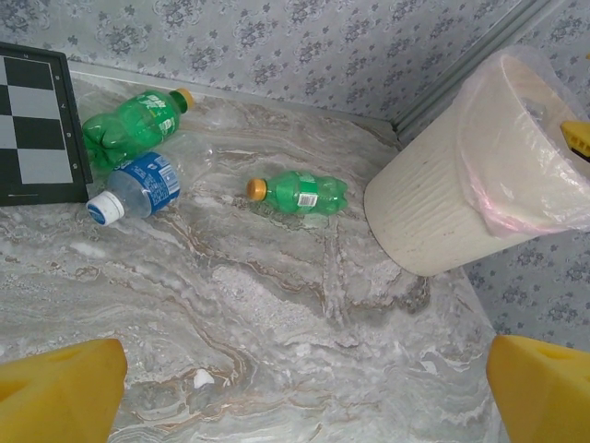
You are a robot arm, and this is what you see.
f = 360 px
**Question:** Robot, how far are your fingertips from the board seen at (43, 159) in mm? Format: JSON
**Answer:** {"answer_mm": 377}

**Question:** What distance is the green bottle seen at (293, 193) from the robot's fingertips in mm? Format: JSON
**Answer:** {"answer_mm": 420}

